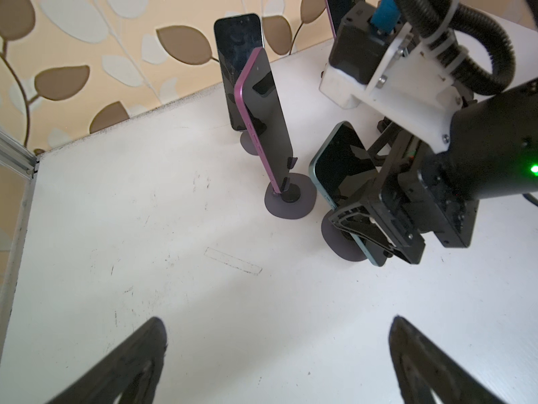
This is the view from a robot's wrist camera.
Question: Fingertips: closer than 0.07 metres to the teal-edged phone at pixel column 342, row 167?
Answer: No

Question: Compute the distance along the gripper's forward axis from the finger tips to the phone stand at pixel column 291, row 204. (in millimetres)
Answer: 253 millimetres

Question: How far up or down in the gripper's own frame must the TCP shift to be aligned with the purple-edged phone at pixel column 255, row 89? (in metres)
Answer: Up by 0.081 metres

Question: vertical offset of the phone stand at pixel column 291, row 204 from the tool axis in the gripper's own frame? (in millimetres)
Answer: Down by 75 millimetres

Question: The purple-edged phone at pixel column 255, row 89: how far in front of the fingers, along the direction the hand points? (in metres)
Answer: 0.171 metres

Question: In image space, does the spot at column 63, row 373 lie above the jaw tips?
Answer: No

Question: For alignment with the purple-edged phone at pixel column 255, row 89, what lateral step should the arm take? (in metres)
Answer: Left by 0.019 metres

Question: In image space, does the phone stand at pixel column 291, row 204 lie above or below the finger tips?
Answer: Above

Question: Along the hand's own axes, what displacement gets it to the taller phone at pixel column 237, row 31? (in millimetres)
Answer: Left by 56 millimetres / up by 148 millimetres / forward by 339 millimetres

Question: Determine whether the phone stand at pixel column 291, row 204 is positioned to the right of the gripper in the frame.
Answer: Yes

